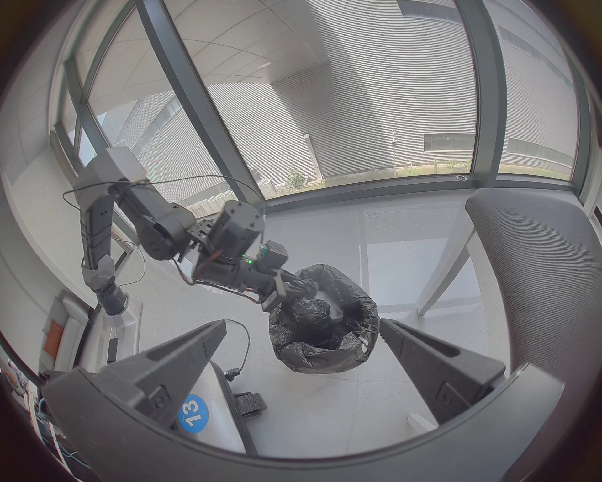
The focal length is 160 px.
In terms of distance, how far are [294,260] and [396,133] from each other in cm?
77.6

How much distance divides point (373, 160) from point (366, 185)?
134mm

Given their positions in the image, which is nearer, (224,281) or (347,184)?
(224,281)

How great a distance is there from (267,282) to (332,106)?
0.787 metres

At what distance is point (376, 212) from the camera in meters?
0.735

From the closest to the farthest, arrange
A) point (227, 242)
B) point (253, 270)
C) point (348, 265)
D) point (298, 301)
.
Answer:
point (227, 242)
point (253, 270)
point (298, 301)
point (348, 265)

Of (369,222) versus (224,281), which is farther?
(369,222)

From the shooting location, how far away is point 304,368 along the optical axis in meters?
0.260

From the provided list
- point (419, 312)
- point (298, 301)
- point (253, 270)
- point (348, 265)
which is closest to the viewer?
point (253, 270)

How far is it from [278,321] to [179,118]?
3.927 ft

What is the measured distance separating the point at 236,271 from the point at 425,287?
0.578m

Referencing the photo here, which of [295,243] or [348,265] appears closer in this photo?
[348,265]

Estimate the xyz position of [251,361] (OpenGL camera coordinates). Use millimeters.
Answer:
(-174, -431, -492)

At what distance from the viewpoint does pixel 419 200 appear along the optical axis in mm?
685

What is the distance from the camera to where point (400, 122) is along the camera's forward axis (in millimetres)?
565

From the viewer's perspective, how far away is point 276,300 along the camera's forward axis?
246 millimetres

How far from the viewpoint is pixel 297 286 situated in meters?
0.296

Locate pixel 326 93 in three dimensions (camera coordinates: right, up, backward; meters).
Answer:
(0.118, 0.661, -0.557)

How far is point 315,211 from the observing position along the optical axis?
891 mm

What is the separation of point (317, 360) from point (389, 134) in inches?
35.61

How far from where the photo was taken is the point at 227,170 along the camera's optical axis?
802 mm

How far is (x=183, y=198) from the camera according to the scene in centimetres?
112.8

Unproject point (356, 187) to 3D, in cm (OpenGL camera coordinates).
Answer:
(30.0, 28.9, -81.5)
